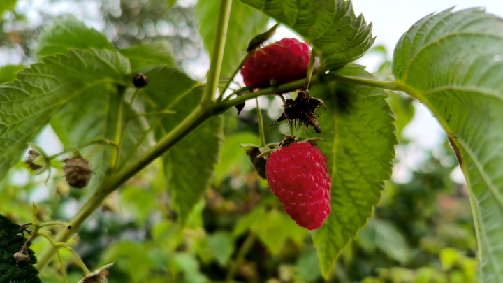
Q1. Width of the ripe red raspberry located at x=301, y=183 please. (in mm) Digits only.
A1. 17

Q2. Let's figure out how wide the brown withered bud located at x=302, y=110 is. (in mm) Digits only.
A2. 11

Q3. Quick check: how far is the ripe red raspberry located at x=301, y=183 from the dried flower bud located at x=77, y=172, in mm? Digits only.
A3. 68

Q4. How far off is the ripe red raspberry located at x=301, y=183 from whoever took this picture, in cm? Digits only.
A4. 18.2

